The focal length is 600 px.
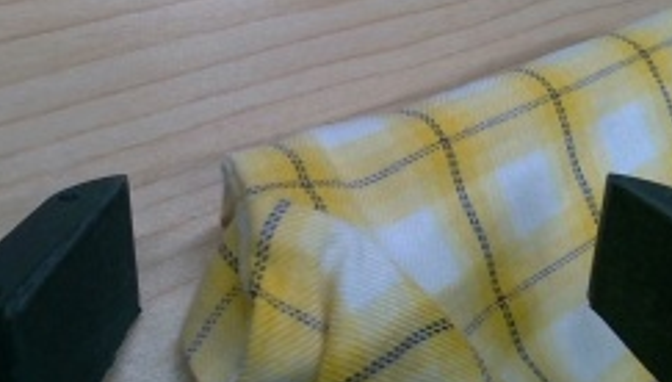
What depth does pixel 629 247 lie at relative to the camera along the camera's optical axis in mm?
86

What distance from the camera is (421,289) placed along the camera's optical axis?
9.7cm

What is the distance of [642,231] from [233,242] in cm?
5.9

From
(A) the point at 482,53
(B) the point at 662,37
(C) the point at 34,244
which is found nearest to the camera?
(C) the point at 34,244

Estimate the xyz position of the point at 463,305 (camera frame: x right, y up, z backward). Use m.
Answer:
(0.021, -0.019, -0.102)

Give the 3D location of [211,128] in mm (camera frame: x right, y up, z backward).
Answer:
(-26, 13, -124)

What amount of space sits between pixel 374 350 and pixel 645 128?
0.273 feet

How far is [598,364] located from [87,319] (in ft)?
0.295

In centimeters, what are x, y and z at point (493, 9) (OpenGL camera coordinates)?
(4.7, 5.4, -18.0)

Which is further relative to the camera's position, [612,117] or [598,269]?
[612,117]

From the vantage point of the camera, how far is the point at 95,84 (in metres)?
0.120

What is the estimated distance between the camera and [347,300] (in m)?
0.087

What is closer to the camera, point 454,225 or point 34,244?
point 34,244

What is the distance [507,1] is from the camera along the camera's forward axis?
0.185 metres

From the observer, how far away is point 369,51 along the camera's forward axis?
153 mm

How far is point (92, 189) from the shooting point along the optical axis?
83 millimetres

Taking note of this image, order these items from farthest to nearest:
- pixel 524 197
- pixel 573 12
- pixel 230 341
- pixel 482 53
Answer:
pixel 573 12 → pixel 482 53 → pixel 524 197 → pixel 230 341

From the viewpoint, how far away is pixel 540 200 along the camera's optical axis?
0.380ft

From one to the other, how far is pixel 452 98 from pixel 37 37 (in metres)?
0.086

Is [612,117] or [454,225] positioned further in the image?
[612,117]

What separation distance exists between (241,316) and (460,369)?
34 millimetres

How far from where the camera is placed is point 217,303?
0.095 m

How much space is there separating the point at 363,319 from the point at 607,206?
1.56 inches
